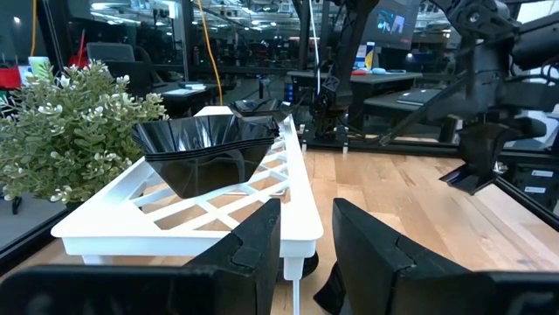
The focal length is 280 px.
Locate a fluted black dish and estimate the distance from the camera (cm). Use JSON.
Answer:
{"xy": [210, 150], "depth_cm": 17.5}

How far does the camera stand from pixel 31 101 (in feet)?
0.859

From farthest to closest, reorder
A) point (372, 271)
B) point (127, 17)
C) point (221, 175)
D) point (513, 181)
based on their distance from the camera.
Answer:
point (127, 17), point (513, 181), point (221, 175), point (372, 271)

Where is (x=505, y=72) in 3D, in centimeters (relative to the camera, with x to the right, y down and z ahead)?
(33.8, -13.3, 42.4)

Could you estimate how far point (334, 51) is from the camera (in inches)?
27.19

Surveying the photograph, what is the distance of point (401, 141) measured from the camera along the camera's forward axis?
0.786 meters

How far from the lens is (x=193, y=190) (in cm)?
18.7

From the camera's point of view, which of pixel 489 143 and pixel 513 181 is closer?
pixel 489 143

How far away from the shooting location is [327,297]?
11.51 inches

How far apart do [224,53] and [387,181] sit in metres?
3.040

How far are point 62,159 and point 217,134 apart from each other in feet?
0.507

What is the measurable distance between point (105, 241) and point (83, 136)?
0.166 meters

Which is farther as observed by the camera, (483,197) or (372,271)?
(483,197)

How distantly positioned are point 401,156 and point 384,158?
6.0cm

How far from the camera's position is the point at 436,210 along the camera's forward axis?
1.566 feet

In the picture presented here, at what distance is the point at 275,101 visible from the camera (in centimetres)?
39.4

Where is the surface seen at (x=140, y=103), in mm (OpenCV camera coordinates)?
(-160, -64, 318)

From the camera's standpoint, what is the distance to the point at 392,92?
1.398 meters
